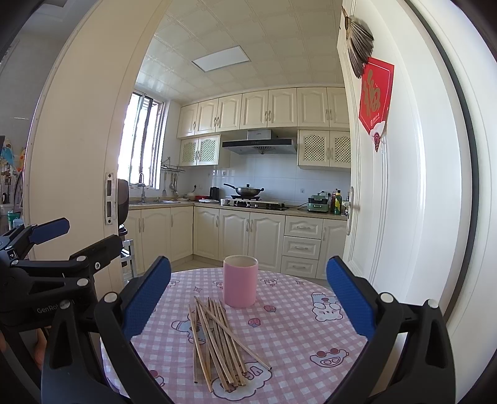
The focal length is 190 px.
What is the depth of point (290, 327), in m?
0.319
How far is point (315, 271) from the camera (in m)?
1.866
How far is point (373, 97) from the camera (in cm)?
51.2
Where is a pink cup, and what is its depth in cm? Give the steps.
Location: (240, 268)
Opposite edges: (223, 281), (257, 281)
Size in pixels = 257 - 223 = 34 px
Actual size ~ 7.5 cm
Distance = focal length * actual size / size in pixels = 190 * 7.5 / 34 = 41.9 cm
